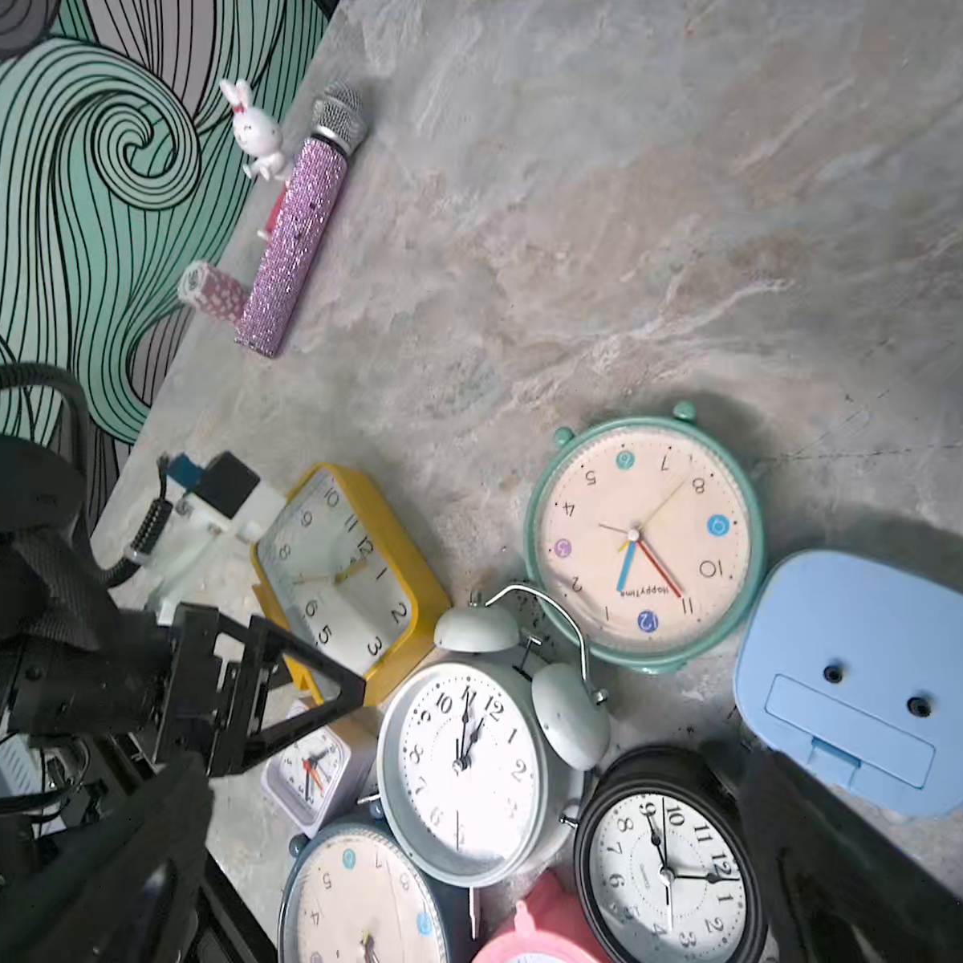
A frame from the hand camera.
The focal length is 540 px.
- Tell me how wide the big teal alarm clock near (x=642, y=509) is.
- Somewhere near 4.8in.
- Along the viewing direction, how far away is the big teal alarm clock near (x=642, y=509)?
- It's 11.4in away.
- In the actual world, the pink clock near (x=541, y=931) is how far from the big teal alarm clock near (x=642, y=509)?
- ~7.8in
- Find the depth of the pink clock near (x=541, y=931).
- It's 10.1in away.
